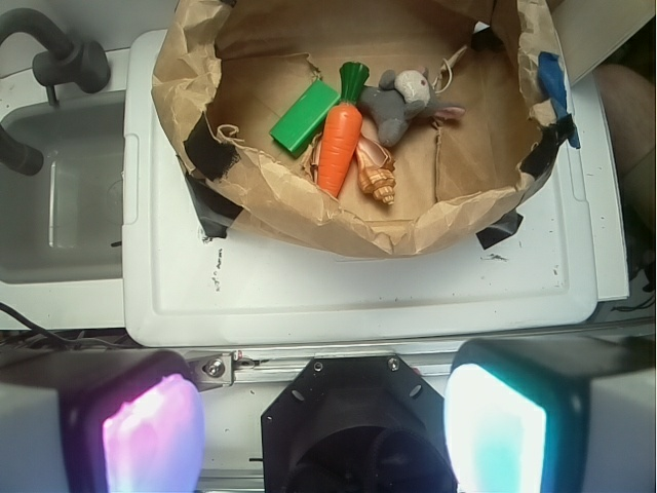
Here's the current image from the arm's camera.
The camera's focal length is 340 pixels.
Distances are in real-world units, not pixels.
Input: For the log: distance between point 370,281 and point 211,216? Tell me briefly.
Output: The distance separating point 370,281 and point 211,216 is roughly 13.6 centimeters.
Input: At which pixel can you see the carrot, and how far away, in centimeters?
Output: 339,145, 25.8 centimeters
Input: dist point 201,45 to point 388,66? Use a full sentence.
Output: Taking depth into account, point 201,45 and point 388,66 are 16.9 centimeters apart.
